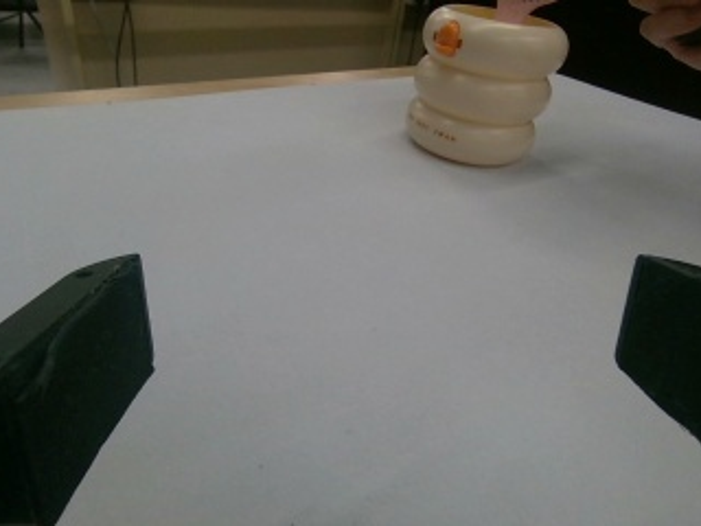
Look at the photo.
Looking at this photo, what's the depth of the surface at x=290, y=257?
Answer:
Estimated at 0.241 metres.
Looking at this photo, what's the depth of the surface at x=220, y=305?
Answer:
Estimated at 0.205 metres.
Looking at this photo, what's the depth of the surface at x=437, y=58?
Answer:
Estimated at 0.337 metres.
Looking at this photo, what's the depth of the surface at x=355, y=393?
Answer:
Estimated at 0.178 metres.
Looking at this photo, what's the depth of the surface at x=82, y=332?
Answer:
Estimated at 0.066 metres.
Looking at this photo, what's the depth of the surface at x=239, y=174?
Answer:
Estimated at 0.307 metres.
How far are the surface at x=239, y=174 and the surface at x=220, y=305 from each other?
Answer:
roughly 0.129 metres
